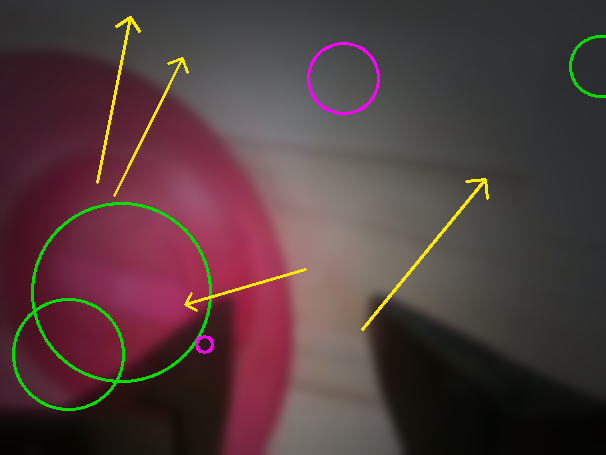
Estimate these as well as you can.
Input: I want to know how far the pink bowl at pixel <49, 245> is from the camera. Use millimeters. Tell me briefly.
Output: Estimated at 141 millimetres.
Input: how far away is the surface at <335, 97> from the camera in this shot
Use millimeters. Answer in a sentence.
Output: It's roughly 134 millimetres from the lens.
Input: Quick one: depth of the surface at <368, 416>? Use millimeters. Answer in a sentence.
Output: The depth is 139 millimetres.
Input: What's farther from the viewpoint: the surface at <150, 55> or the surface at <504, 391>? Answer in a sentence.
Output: The surface at <150, 55> is further.
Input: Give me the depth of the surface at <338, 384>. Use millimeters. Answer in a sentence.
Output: I'd estimate 139 millimetres.
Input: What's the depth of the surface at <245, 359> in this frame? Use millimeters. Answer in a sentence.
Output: Its depth is about 138 millimetres.
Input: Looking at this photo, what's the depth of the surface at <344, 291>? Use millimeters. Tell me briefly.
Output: Maybe 137 millimetres.
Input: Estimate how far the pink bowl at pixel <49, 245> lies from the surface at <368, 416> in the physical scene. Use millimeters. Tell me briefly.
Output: Approximately 115 millimetres.
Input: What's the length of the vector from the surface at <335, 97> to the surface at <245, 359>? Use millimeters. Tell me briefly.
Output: About 83 millimetres.
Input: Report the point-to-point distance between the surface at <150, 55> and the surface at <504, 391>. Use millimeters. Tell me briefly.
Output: 130 millimetres
